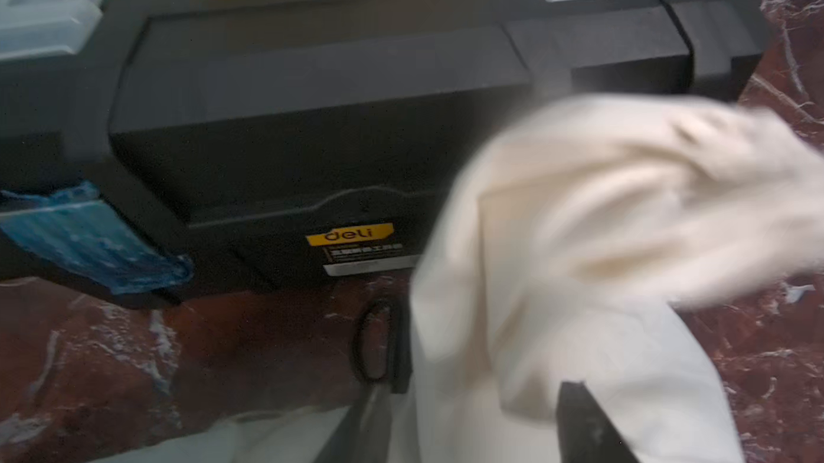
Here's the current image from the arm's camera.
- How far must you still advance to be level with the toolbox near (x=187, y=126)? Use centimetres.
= 8.5
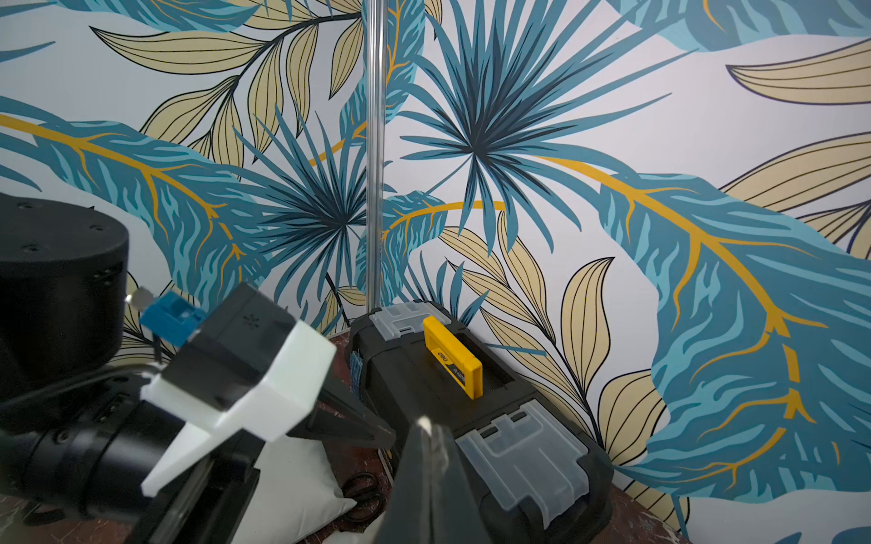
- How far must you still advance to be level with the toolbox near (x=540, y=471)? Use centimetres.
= 13.3
